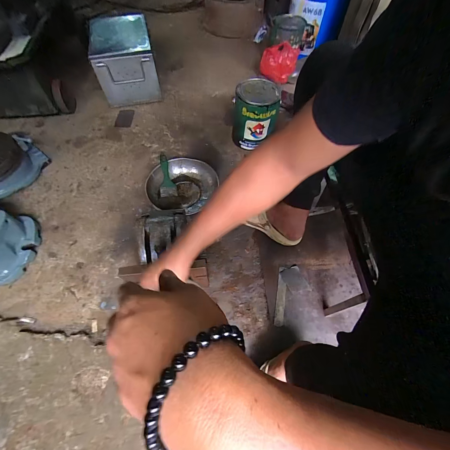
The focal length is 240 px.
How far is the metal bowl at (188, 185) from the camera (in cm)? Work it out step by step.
Edges: (145, 185), (219, 185)
Actual span across the view ≈ 26.6 cm
Span in pixels = 219 − 145 = 74 px
Distance from the camera = focal length × actual span ÷ span in pixels = 240 × 26.6 ÷ 74 = 86.3 cm
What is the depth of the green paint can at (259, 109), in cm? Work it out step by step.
Edges: (255, 77), (252, 150)
Actual span across the view ≈ 28.5 cm
Span in pixels = √((255 − 252)² + (150 − 77)²) = 73 px
Distance from the camera = focal length × actual span ÷ span in pixels = 240 × 28.5 ÷ 73 = 93.7 cm
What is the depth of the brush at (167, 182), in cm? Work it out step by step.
Edges: (164, 153), (164, 197)
Actual span across the view ≈ 15.8 cm
Span in pixels = 197 − 153 = 44 px
Distance from the camera = focal length × actual span ÷ span in pixels = 240 × 15.8 ÷ 44 = 86.2 cm
